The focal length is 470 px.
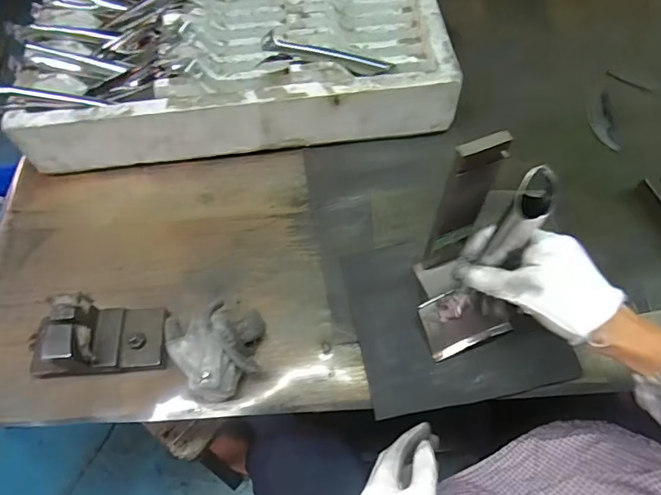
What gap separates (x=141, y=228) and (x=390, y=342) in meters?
0.342

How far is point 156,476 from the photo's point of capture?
45.30 inches

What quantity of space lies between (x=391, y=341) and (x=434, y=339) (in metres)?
0.047

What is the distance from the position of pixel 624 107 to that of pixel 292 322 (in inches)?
21.03

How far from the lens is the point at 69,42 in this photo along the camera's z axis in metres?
0.635

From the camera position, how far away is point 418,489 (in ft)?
1.225

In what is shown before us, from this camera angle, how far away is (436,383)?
1.518ft

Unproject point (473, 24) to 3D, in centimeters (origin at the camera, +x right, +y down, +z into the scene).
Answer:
(23.3, -36.5, 76.1)

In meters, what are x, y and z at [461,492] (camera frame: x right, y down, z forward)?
(0.151, 0.282, 0.536)

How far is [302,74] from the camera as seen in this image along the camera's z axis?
0.569 m

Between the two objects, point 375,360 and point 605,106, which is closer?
point 375,360

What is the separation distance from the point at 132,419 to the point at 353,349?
0.234m

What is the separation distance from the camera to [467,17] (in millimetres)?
770

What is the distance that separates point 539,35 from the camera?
72.3 cm

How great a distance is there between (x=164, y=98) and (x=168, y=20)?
0.523ft

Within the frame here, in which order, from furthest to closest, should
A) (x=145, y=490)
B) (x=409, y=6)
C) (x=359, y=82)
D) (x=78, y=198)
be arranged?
1. (x=145, y=490)
2. (x=409, y=6)
3. (x=78, y=198)
4. (x=359, y=82)

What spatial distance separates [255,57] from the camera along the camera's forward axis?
2.100 feet

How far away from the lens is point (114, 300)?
517mm

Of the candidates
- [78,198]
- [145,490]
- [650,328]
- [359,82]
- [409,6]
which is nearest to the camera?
[650,328]

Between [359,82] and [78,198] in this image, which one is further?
[78,198]

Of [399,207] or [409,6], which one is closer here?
[399,207]

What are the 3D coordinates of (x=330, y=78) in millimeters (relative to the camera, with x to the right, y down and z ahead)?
(0, -207, 570)

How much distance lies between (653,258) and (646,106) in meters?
0.236
